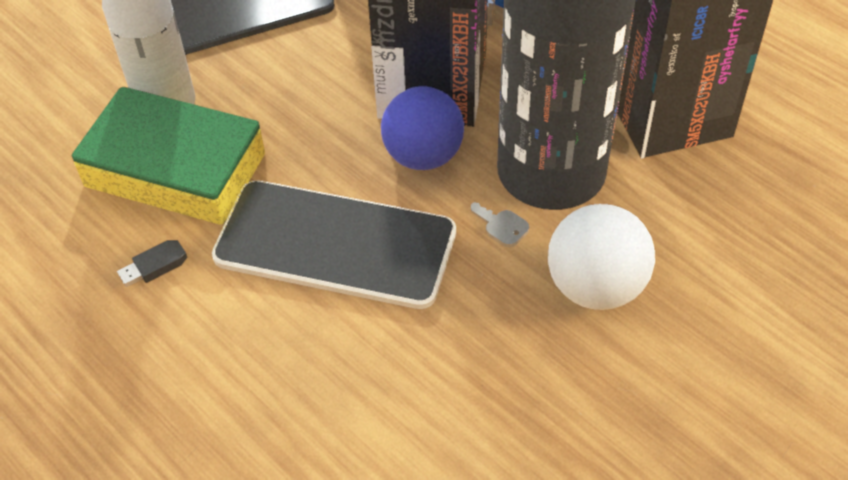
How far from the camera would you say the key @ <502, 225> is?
That's 0.745 metres.
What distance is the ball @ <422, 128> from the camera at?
It's about 0.737 metres away.
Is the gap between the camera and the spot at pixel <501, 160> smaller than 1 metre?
Yes
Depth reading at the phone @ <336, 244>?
Roughly 0.732 metres from the viewpoint.
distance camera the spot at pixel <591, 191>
About 0.754 metres.
